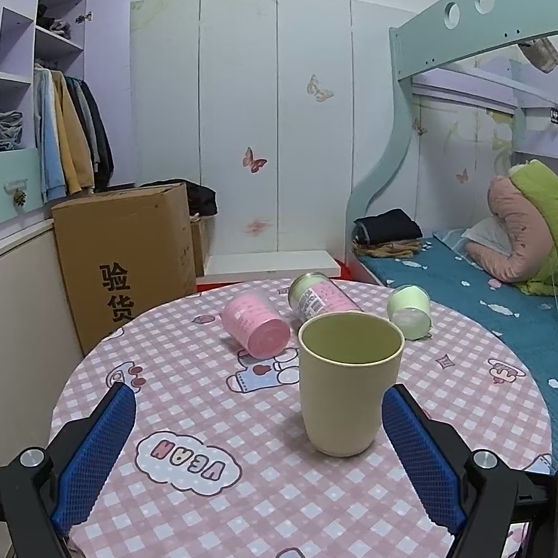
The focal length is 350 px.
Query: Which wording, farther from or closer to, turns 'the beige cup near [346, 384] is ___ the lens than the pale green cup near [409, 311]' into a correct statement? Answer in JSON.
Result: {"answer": "closer to"}
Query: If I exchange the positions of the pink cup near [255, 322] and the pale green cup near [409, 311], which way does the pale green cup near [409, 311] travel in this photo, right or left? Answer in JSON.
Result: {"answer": "left"}
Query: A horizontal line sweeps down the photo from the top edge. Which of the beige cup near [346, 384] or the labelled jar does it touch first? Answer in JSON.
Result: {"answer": "the labelled jar"}
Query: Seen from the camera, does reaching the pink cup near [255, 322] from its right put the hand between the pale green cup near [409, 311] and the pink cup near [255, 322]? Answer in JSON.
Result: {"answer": "yes"}
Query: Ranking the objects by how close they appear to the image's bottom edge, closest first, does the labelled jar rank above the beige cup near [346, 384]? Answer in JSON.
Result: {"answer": "no"}
